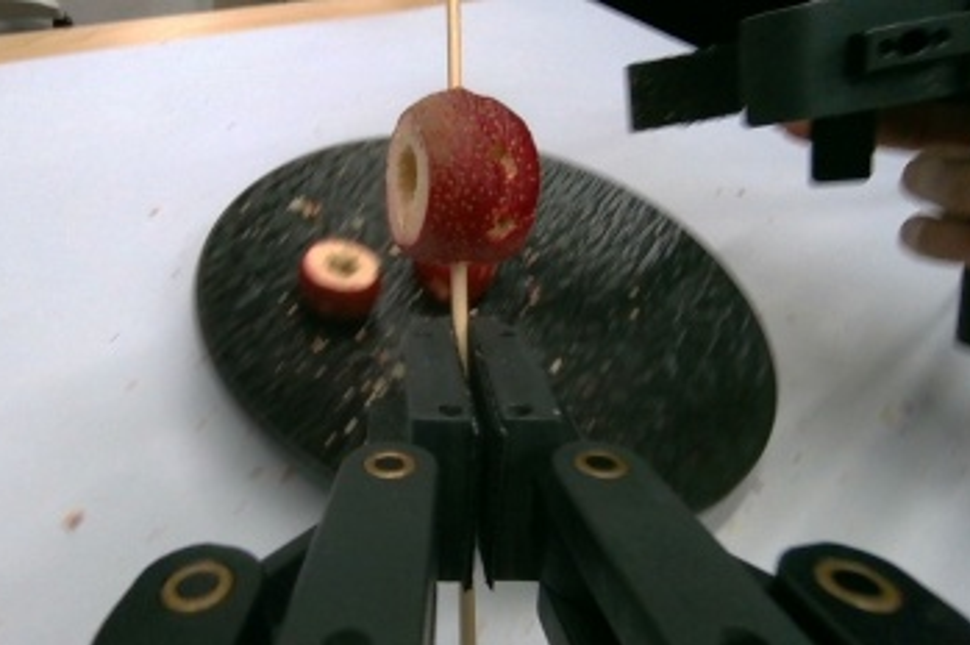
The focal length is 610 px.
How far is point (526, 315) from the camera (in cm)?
23.4
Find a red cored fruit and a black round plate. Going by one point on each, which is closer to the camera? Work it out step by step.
Red cored fruit: at (459, 162), depth ≈ 8.0 cm
Black round plate: at (621, 298), depth ≈ 24.5 cm
Comparison: 8.0 < 24.5
Closer: red cored fruit
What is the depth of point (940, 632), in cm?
5.0
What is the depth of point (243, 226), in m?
0.23
